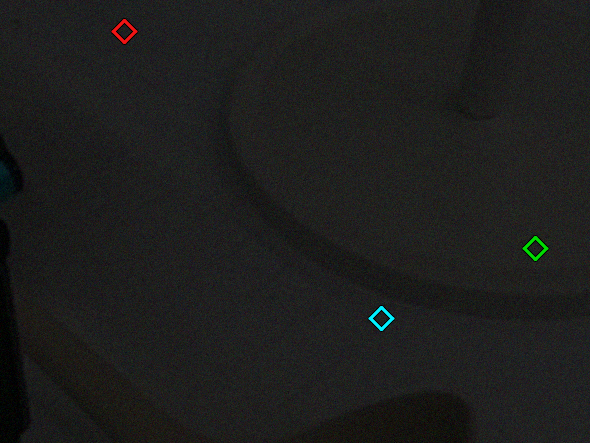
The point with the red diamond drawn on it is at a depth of 14.4 inches.
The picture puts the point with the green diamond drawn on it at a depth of 9.8 inches.
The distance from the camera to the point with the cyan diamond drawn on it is 9.4 inches.
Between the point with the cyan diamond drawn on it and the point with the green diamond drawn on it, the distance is 2.4 inches.
